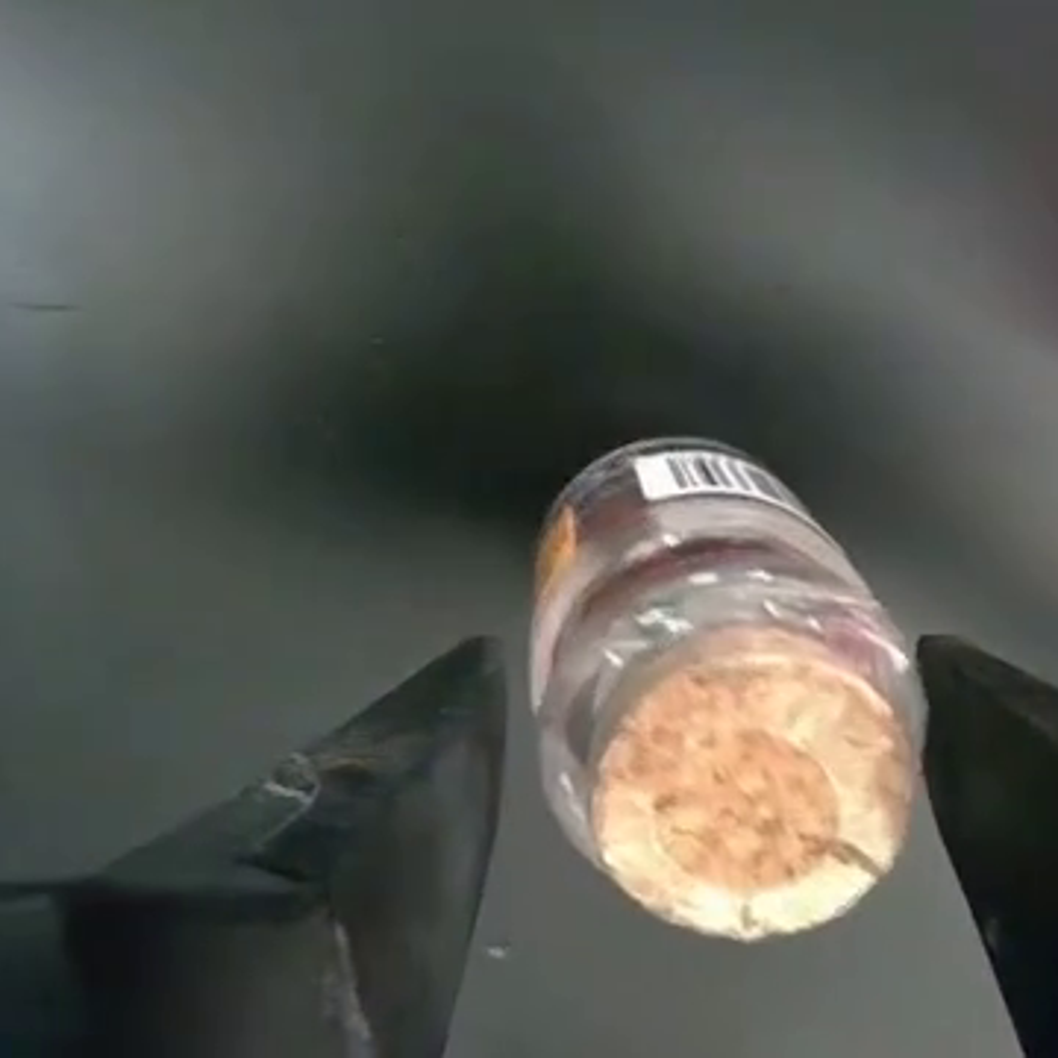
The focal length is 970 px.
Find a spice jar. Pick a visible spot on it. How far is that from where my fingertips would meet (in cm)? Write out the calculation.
Where the fingertips would meet: at (737, 690), depth ≈ 10.9 cm
Spice jar: at (727, 703), depth ≈ 8.7 cm
Ahead = object depth − fingertip depth = 8.7 − 10.9 = -2.2 cm
Right of the fingertips ≈ -0.3 cm
Down from the fingertips ≈ -0.2 cm
Distance = √(ahead² + right² + down²) = √((-2.2)² + (-0.3)² + (-0.2)²) = 2.2 cm
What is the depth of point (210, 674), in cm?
14.5
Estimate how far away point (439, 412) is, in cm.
13.6
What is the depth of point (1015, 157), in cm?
13.0
